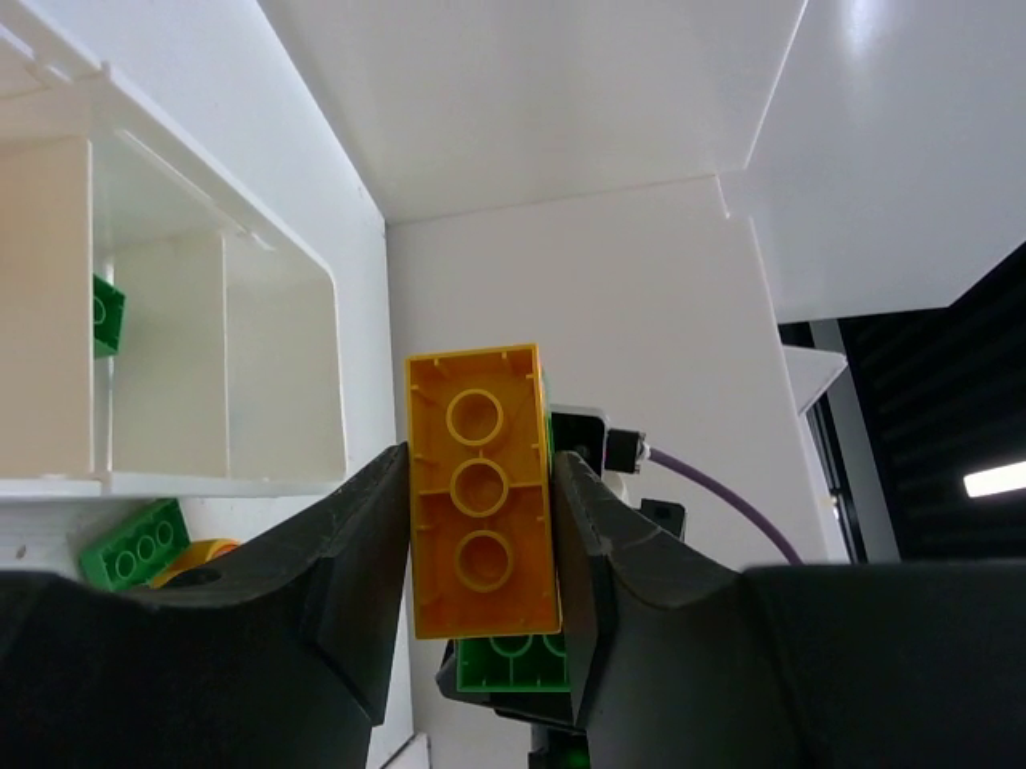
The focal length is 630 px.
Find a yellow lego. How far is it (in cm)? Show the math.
Pixel: (475, 401)
Endpoints: (471, 351), (488, 635)
Apparent size = √((488 − 471)² + (635 − 351)²) = 285 px
Actual size ≈ 6.2 cm
Depth = focal length × actual size ÷ apparent size = 630 × 6.2 ÷ 285 = 13.7 cm
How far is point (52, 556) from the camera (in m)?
0.269
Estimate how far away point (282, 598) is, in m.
0.065
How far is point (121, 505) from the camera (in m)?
0.311
